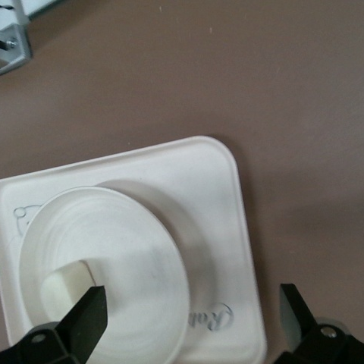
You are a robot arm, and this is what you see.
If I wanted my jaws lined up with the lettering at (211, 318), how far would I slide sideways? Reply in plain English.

Measured sideways from the fingers, the position of the lettering at (211, 318) is 0.010 m to the right.

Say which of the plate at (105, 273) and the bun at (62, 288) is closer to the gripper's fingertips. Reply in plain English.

Of the bun at (62, 288) and the plate at (105, 273), the fingertips are closer to the plate.

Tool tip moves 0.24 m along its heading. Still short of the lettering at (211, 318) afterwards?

No.

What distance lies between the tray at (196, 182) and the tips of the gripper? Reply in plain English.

The straight-line distance between the gripper tips and the tray at (196, 182) is 0.127 m.

